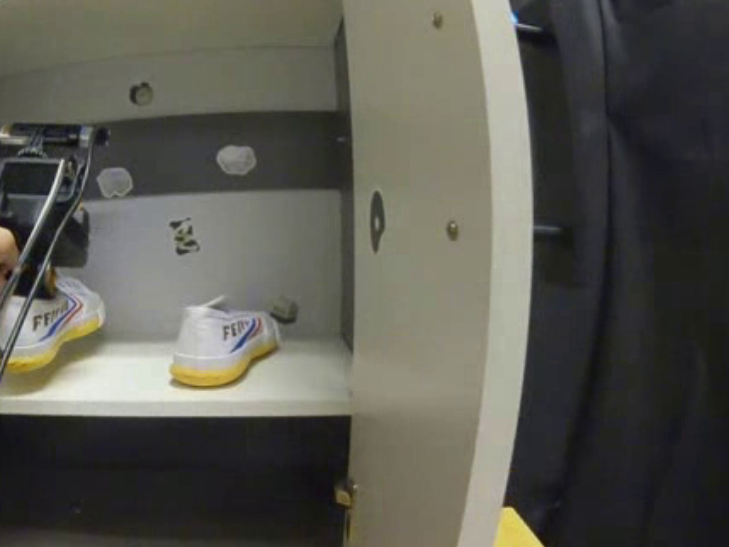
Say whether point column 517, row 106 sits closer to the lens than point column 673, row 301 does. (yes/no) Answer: Yes.
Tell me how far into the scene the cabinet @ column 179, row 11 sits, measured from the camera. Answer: 0.498m.
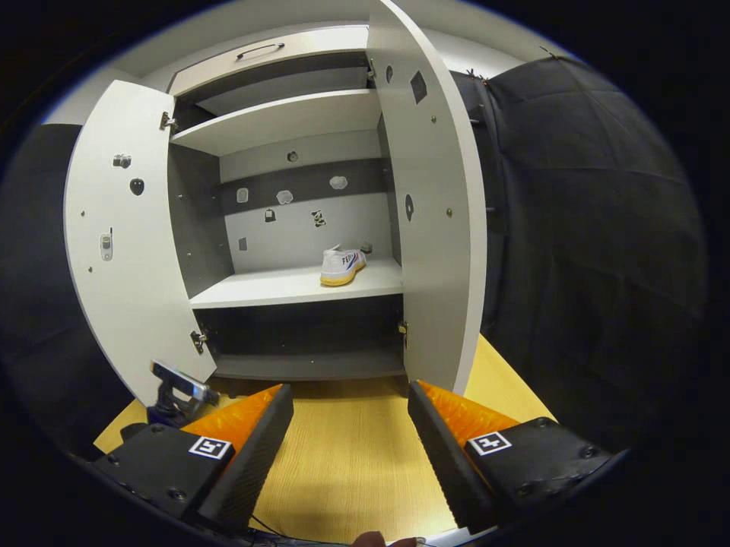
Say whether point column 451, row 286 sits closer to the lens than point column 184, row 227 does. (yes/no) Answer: Yes.
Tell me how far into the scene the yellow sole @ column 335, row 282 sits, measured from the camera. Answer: 0.461m.
